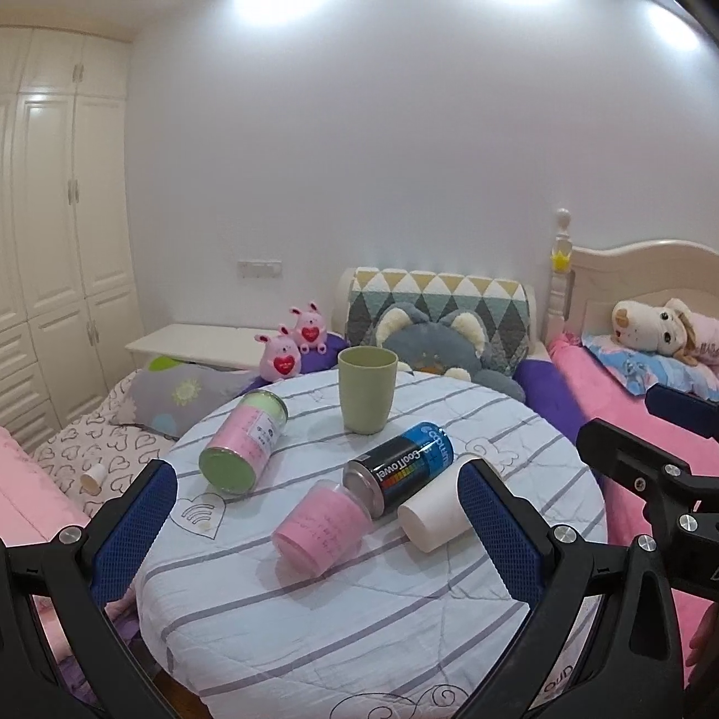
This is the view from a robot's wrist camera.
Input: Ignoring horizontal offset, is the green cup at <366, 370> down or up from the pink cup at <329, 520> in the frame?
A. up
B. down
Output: A
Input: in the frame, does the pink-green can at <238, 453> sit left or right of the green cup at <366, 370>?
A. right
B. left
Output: B
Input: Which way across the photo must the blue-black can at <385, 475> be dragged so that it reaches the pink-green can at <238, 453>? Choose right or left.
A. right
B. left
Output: B
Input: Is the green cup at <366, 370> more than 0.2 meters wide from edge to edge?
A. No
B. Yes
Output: A
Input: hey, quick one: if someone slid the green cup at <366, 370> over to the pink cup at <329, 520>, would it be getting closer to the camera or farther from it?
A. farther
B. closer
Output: B
